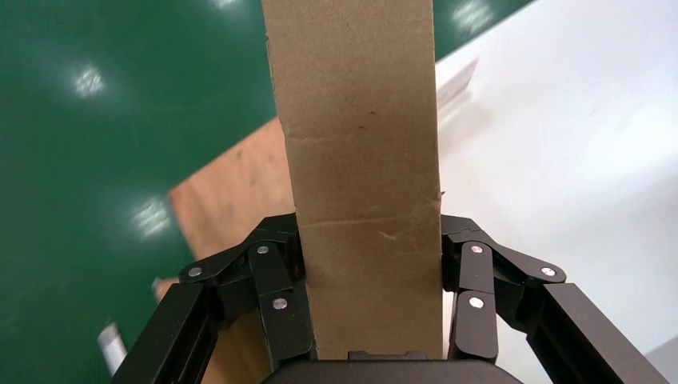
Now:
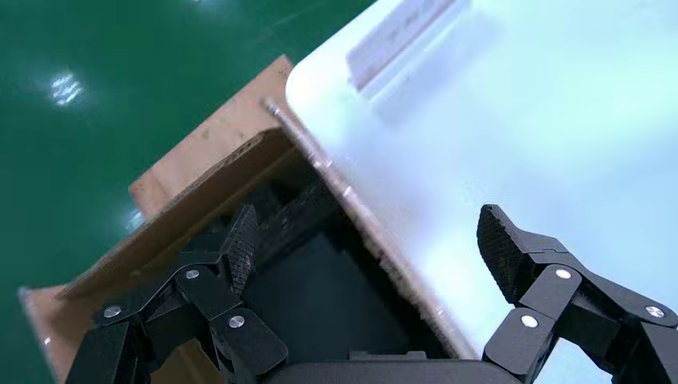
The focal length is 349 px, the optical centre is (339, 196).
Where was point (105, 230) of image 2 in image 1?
[168, 242]
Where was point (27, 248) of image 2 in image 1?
[104, 250]
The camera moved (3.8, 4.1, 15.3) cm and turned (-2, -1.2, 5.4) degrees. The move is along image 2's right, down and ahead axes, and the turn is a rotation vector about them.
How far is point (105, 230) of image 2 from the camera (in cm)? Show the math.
In image 1: (168, 242)
Lens distortion: small
Corrected for the turn = (168, 242) rotated by (2, 1.2, -5.4) degrees = (182, 245)
Disparity in x = 182 - 105 = 77 px
Pixels from centre = 182 - 339 = -157 px
Depth = (focal length * move right - pixels from centre * move ahead) / disparity = (349 * 3.8 - (-157) * 15.3) / 77 = (1326.2 - (-2402.1)) / 77 = 3728.3 / 77 = 48.4 cm
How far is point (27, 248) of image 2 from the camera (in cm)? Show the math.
In image 1: (104, 250)
Lens distortion: small
Corrected for the turn = (104, 250) rotated by (2, 1.2, -5.4) degrees = (121, 258)
Disparity in x = 121 - 27 = 94 px
Pixels from centre = 121 - 339 = -218 px
Depth = (focal length * move right - pixels from centre * move ahead) / disparity = (349 * 3.8 - (-218) * 15.3) / 94 = (1326.2 - (-3335.4)) / 94 = 4661.6 / 94 = 49.6 cm
